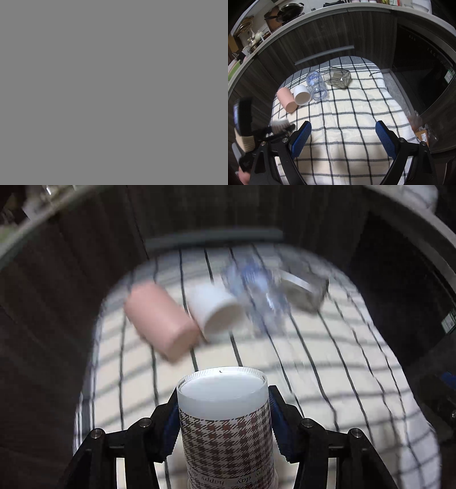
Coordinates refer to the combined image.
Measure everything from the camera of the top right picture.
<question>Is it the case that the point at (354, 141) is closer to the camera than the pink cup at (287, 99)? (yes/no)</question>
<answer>yes</answer>
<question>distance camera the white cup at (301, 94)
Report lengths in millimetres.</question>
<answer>296</answer>
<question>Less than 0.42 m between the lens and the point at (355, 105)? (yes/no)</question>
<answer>yes</answer>
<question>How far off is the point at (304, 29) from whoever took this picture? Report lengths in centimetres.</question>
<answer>47.2</answer>
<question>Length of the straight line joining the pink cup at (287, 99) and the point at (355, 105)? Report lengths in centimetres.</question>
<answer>26.0</answer>
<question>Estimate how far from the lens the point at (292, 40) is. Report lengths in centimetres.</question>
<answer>52.2</answer>
